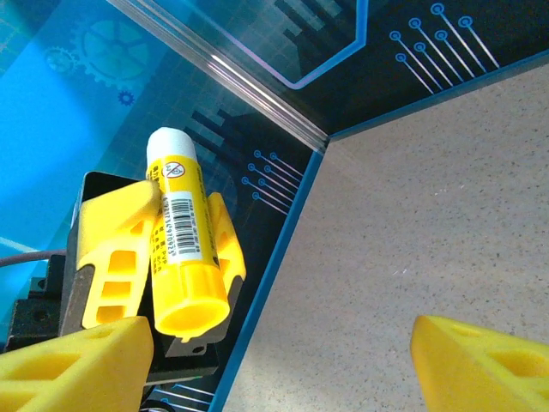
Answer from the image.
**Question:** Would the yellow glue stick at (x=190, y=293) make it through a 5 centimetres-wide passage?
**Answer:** yes

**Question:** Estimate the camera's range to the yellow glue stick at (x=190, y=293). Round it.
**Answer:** 11 centimetres

